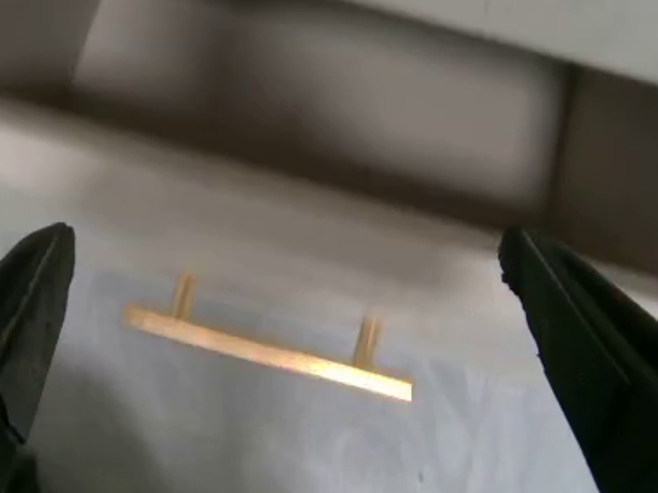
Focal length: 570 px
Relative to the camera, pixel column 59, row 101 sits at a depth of 35 cm.
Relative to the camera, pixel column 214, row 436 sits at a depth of 66 cm.
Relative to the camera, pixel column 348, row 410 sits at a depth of 69 cm.
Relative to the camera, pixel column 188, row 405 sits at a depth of 65 cm.
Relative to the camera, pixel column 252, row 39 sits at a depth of 39 cm.
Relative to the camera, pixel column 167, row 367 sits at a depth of 66 cm.
